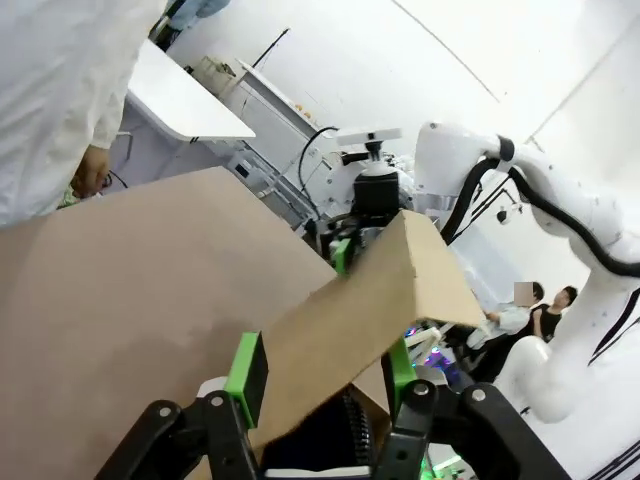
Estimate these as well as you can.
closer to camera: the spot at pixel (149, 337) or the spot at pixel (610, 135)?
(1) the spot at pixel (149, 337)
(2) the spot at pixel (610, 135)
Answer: (1)
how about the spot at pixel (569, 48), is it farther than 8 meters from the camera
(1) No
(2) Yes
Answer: (1)
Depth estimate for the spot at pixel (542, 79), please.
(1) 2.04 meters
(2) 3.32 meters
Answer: (2)
